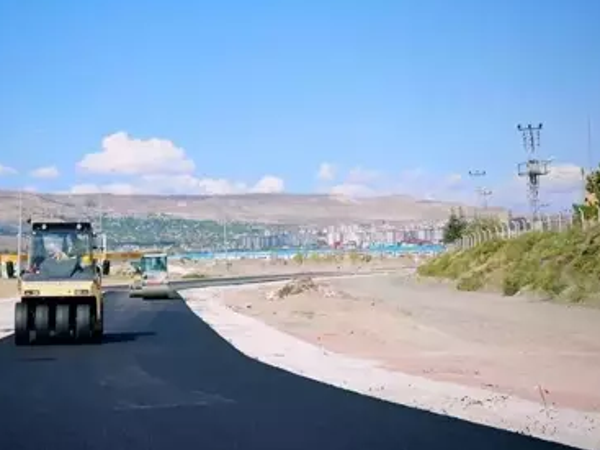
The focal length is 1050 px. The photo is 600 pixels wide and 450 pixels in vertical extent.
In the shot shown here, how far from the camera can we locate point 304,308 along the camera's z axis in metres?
47.1

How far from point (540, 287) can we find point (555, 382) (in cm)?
3106

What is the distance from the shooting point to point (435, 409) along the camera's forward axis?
1493cm

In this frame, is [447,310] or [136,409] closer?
[136,409]

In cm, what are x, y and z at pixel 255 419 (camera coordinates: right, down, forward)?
(-58, 254, 1386)

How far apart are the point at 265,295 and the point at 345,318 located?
73.6 feet

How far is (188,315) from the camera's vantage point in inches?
1736

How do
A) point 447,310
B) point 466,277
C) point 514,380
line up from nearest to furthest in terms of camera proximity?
point 514,380
point 447,310
point 466,277

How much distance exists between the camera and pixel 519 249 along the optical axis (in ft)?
204

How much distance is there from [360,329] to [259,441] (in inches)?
885

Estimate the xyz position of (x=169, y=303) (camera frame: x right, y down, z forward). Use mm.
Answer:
(-6994, 4200, 56214)

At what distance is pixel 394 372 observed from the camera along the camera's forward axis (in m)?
20.5

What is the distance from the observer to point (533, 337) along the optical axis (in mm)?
29956

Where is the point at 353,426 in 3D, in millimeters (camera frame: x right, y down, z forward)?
(661, 2487, 13237)

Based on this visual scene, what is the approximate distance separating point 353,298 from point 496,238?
25967 millimetres

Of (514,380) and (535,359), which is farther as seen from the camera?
(535,359)

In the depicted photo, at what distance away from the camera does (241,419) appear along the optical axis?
13.9m

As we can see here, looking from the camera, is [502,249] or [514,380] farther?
[502,249]

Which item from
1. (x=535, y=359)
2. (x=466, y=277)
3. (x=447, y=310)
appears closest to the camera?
(x=535, y=359)

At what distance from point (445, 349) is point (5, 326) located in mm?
18158

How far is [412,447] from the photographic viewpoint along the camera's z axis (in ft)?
38.2

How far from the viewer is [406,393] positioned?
16898 millimetres

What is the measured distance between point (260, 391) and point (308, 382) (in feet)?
5.70
